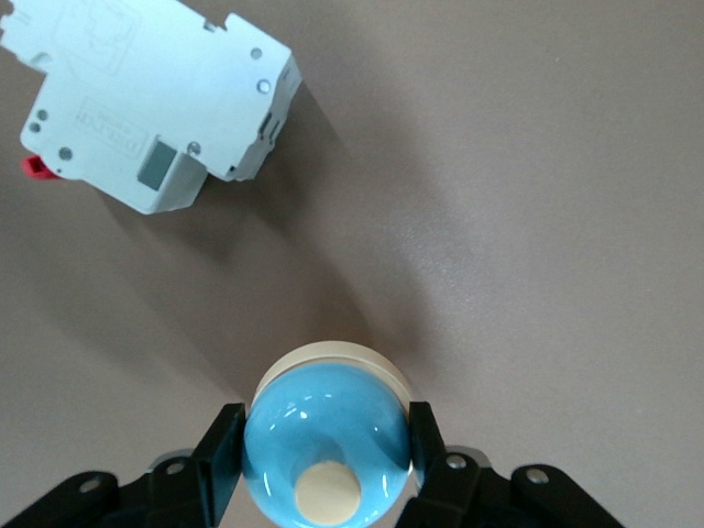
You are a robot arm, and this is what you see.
Prompt: depth from camera for the point at (659, 443)
Response: about 185 millimetres

Prompt: Find a blue bell and give the pixel.
Response: (326, 451)

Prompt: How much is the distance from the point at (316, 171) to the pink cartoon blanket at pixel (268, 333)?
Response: This image doesn't seem to have a pink cartoon blanket in it.

